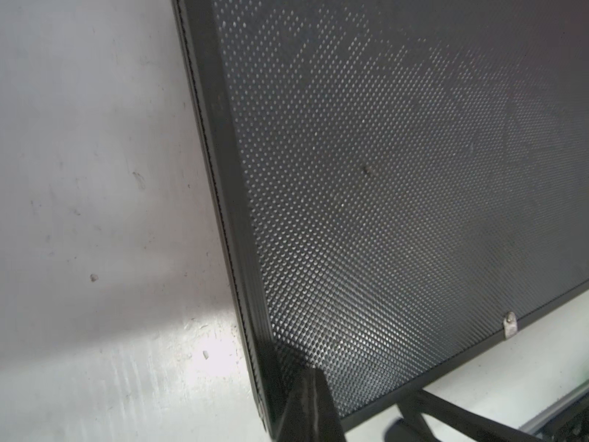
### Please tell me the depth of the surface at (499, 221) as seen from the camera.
Around 15.1 centimetres.

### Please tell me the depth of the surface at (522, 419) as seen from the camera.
Around 29.6 centimetres.

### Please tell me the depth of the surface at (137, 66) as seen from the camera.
Around 11.6 centimetres.

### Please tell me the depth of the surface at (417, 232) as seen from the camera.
Around 12.5 centimetres.

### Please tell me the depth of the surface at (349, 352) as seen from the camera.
Around 12.2 centimetres.

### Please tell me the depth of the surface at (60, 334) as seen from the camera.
Around 11.1 centimetres.

